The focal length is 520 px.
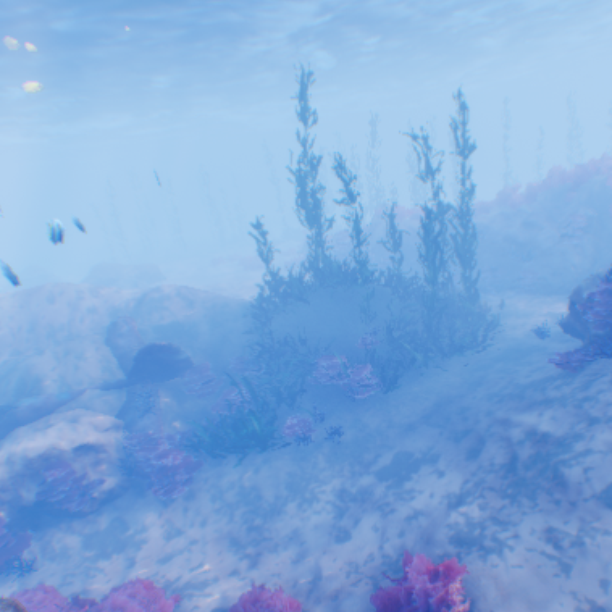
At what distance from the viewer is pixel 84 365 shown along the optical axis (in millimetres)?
16937

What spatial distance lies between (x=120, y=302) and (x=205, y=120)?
48231 millimetres

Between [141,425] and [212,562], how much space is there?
560cm

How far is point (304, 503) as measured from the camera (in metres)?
12.1

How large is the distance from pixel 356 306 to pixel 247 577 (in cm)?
962

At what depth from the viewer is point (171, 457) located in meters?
13.7

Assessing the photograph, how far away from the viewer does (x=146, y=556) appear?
1227cm

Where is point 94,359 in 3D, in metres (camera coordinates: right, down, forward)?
(-6.61, 1.86, 17.21)

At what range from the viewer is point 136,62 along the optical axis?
31.7 meters

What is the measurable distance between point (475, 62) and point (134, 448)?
48532mm

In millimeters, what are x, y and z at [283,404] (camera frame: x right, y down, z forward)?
(-655, 3181, 16066)

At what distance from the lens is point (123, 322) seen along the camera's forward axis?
18.4m

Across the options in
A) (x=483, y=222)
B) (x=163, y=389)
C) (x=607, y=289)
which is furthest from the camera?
(x=483, y=222)

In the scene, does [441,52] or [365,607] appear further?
[441,52]

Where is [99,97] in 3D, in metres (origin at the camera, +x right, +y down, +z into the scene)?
(-14.19, -14.13, 40.94)

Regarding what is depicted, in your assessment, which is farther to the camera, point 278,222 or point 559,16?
point 278,222

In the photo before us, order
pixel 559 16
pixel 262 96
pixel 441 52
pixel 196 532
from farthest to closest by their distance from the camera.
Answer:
pixel 262 96 > pixel 441 52 > pixel 559 16 > pixel 196 532

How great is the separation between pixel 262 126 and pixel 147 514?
259 ft

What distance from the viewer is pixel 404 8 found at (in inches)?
1108

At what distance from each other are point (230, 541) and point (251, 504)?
3.67 ft

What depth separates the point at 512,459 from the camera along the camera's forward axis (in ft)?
31.4

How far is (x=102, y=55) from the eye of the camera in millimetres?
29354

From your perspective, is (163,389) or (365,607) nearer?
(365,607)
